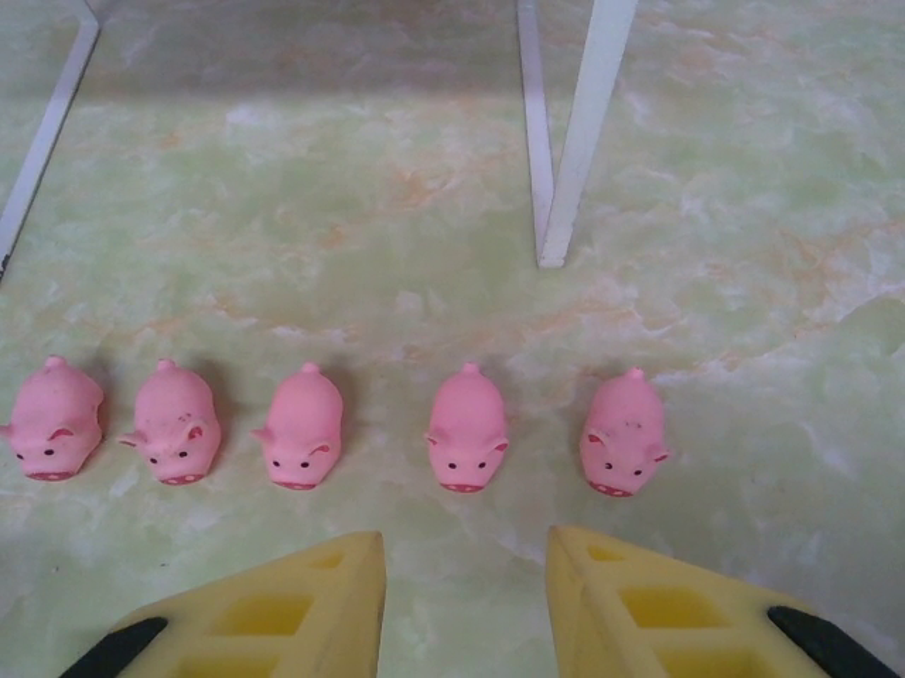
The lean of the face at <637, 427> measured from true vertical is 83 deg.
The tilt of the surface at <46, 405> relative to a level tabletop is 8 deg.
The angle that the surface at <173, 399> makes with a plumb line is 78 deg.
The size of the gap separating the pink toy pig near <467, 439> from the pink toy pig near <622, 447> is 1 in.
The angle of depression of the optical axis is 65 deg.
